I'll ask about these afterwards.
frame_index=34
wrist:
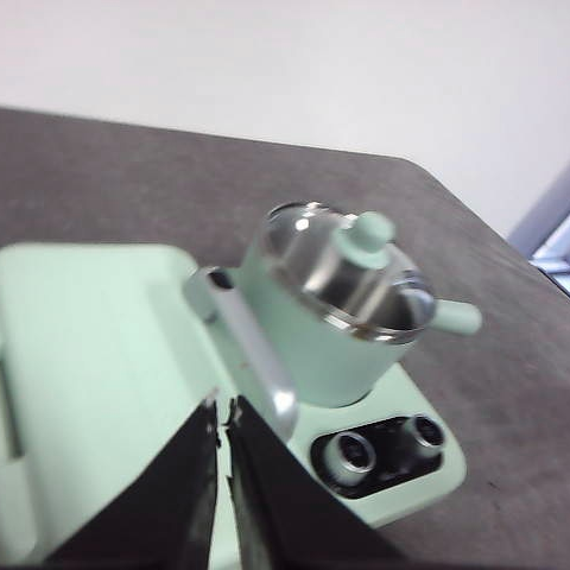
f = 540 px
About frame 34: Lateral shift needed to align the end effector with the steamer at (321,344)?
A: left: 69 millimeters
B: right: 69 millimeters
B
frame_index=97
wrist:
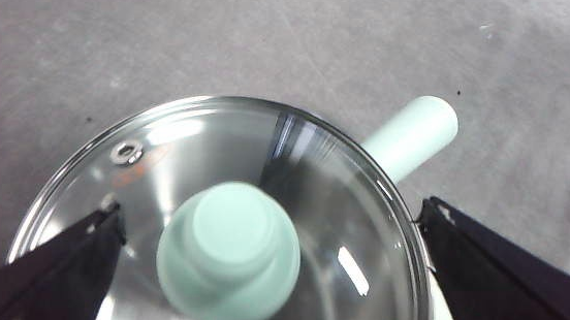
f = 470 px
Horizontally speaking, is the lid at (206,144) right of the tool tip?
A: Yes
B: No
B
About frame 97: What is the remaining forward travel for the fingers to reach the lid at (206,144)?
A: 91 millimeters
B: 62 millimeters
A
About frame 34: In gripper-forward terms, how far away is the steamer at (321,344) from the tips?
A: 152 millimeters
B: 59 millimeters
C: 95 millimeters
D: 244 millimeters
D
